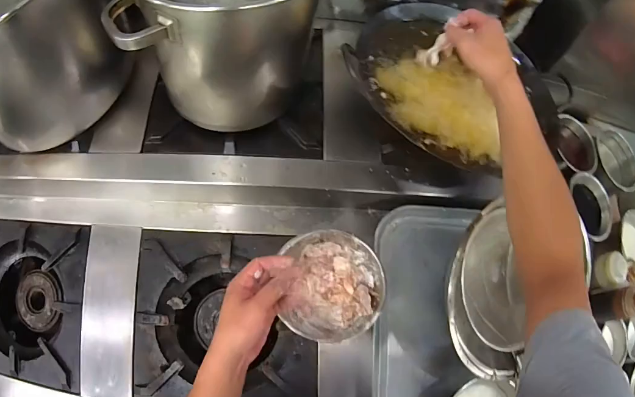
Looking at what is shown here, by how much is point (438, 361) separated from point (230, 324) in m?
0.394

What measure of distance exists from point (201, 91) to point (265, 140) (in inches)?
5.33

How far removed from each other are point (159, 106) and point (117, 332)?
0.389 metres

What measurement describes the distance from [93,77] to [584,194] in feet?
3.468

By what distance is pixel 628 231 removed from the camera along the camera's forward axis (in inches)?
26.21

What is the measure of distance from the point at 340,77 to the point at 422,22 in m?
0.207

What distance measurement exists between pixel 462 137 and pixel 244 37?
0.375m

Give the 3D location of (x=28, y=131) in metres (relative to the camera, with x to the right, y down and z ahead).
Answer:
(-0.530, -0.128, 0.534)

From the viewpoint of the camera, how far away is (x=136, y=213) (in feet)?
1.968

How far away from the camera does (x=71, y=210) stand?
58.3 centimetres

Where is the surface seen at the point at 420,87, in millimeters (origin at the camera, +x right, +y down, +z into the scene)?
(176, -190, 609)

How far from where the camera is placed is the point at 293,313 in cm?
56.0

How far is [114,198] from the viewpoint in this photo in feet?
1.959

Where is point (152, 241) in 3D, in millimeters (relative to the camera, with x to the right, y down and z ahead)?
(-276, 71, 587)

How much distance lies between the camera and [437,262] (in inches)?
24.86

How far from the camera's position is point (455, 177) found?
652mm

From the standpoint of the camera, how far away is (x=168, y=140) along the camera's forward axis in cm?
58.4

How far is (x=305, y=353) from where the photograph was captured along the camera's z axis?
1.875 feet
